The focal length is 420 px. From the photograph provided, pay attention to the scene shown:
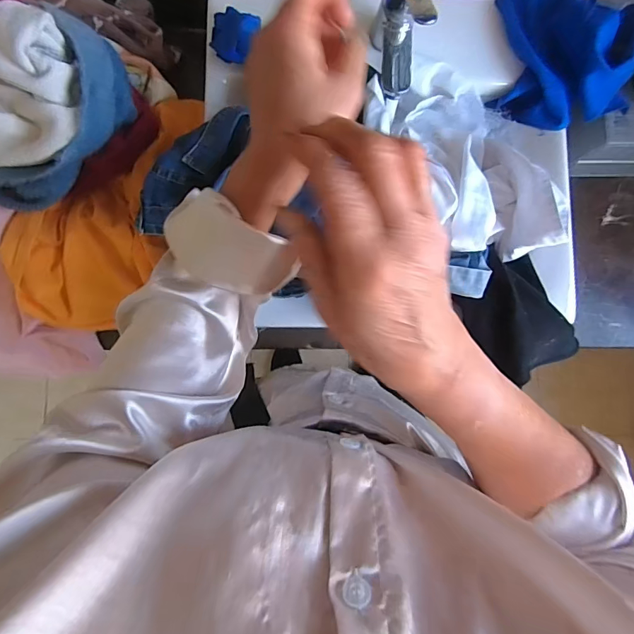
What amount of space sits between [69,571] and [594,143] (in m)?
0.655

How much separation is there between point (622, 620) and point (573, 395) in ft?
4.817

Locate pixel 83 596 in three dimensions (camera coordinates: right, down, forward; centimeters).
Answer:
(-9.1, 10.8, 18.3)

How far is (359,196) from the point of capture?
0.625 feet

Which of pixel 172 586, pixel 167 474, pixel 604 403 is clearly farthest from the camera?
pixel 604 403

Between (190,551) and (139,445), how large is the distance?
8.9 centimetres

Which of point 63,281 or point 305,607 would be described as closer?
point 305,607

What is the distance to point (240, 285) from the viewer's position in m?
0.276

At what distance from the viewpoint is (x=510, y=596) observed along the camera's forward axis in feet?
0.721

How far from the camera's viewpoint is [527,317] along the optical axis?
49.2 cm

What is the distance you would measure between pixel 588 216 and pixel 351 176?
2.023 ft

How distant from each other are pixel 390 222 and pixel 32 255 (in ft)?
1.766

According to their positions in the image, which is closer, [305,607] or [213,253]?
[305,607]

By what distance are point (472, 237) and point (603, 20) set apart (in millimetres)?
288

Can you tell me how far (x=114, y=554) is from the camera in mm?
198

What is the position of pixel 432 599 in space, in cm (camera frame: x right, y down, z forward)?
(5.5, 13.2, 21.4)

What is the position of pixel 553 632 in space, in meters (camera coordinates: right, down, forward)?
(0.108, 0.142, 0.205)

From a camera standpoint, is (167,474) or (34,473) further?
(34,473)

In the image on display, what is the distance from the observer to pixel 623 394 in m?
1.326

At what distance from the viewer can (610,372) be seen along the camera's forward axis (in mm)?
1350

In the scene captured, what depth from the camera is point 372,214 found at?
7.61 inches

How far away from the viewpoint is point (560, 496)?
279 millimetres

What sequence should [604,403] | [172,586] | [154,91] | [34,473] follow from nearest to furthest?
1. [172,586]
2. [34,473]
3. [154,91]
4. [604,403]
